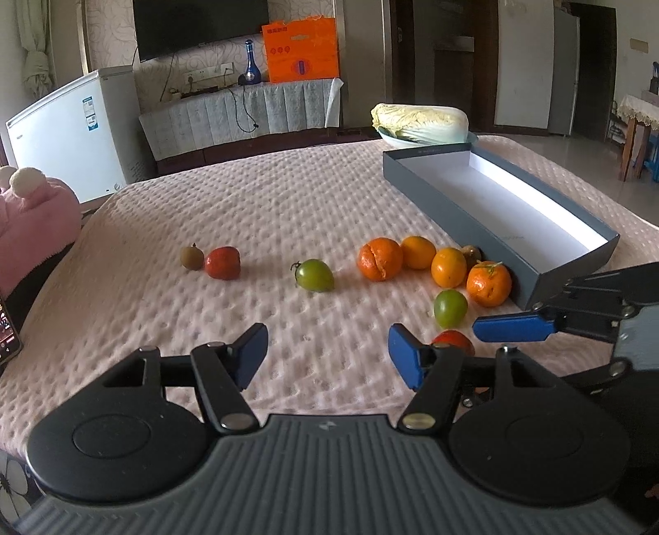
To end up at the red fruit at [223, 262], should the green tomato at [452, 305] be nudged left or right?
Left.

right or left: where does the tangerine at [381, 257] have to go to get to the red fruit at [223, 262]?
Left.

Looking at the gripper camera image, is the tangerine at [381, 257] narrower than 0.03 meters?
Nope.

